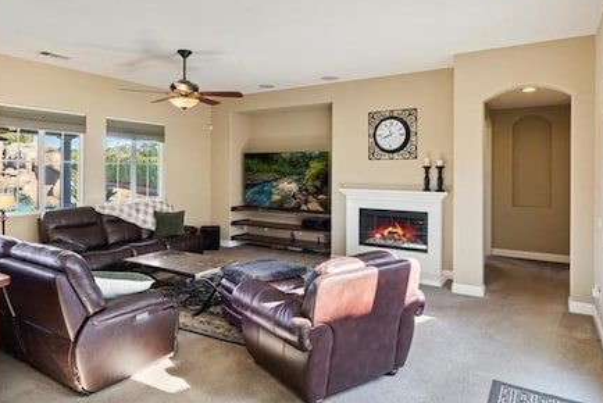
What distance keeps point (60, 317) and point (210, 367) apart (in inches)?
46.0

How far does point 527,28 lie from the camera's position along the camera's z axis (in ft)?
14.4

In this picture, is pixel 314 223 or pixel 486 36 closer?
pixel 486 36

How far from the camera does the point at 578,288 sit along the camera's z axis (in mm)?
4893

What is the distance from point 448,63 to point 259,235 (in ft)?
15.1

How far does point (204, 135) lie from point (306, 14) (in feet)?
16.2

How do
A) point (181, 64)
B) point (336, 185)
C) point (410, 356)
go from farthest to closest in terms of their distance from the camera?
point (336, 185)
point (181, 64)
point (410, 356)

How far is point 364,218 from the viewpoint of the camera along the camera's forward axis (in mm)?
6778

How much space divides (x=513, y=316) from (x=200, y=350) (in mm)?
3216

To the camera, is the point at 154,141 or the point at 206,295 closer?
the point at 206,295

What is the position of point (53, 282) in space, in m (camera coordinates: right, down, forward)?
(-1.57, 0.51, 2.70)

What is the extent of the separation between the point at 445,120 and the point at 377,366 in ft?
13.2

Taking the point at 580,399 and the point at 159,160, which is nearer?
the point at 580,399

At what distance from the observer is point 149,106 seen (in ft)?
23.6

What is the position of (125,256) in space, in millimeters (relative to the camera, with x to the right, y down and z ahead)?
(-2322, 714, 5656)

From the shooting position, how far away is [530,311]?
489 centimetres

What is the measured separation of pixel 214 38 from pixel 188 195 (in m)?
4.10

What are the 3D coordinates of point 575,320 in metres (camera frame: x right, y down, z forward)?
(2.77, 1.19, 4.65)

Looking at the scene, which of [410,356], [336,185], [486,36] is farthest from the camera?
[336,185]

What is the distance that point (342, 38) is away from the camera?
4.67 m

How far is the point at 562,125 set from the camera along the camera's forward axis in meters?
7.41

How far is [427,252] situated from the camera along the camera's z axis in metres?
6.23

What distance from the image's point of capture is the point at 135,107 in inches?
274
